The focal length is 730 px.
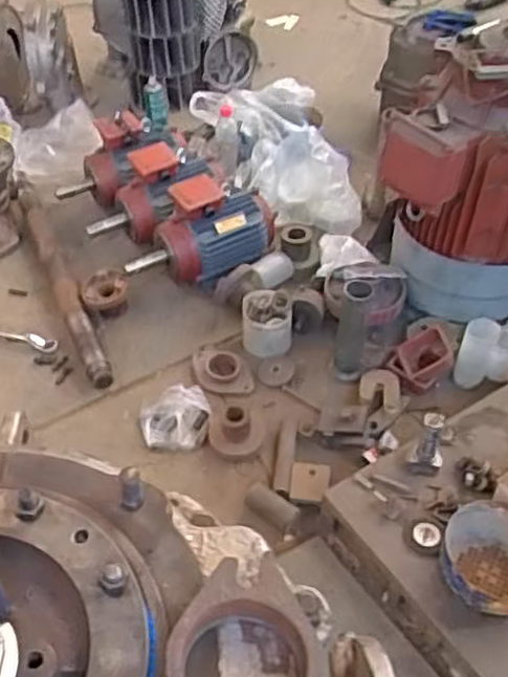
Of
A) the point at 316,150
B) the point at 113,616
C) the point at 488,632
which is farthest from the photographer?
the point at 316,150

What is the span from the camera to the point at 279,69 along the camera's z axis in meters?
2.651

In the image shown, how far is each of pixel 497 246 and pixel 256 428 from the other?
631 millimetres

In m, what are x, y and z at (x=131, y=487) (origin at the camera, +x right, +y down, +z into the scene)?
(-0.087, 0.106, 0.510)

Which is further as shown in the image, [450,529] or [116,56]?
[116,56]

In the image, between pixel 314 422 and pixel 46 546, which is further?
pixel 314 422

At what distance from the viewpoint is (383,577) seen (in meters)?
1.247

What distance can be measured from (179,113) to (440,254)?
109.1 cm

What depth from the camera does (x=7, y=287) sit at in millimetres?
1812

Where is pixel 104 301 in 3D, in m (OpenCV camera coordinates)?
(-0.349, -0.085, 1.699)

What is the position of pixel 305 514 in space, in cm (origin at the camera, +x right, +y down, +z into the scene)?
(9.6, 33.1, 136.4)

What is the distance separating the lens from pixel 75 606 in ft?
1.531

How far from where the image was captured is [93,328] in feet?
5.498

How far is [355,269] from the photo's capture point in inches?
67.30

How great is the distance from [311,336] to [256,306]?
0.488 feet

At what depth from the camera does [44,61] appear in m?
2.198

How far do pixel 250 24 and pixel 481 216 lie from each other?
1.561 meters

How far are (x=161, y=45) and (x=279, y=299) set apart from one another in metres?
1.131

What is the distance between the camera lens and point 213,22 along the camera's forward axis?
2.497 m

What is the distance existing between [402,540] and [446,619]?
0.483ft

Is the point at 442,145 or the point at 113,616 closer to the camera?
the point at 113,616

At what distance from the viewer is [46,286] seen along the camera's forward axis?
5.948 feet

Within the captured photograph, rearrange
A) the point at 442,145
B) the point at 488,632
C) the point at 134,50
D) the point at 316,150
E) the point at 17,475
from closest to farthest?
1. the point at 17,475
2. the point at 488,632
3. the point at 442,145
4. the point at 316,150
5. the point at 134,50
